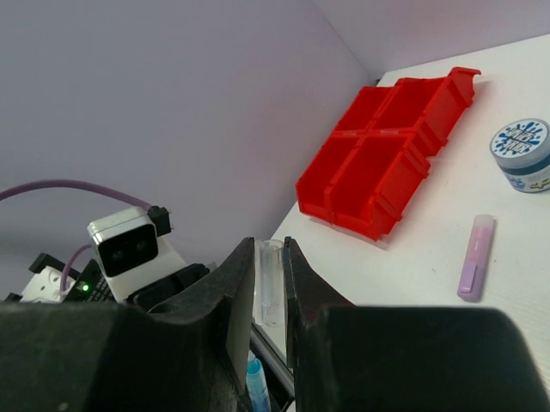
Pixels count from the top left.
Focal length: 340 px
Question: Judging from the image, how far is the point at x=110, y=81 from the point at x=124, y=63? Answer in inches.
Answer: 1.8 in

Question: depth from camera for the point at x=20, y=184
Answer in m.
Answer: 0.614 m

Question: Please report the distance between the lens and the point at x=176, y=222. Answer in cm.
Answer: 76.0 cm

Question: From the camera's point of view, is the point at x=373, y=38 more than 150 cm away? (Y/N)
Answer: N

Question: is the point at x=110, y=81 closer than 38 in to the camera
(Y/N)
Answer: Y

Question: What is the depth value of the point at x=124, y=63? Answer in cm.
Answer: 66.3 cm

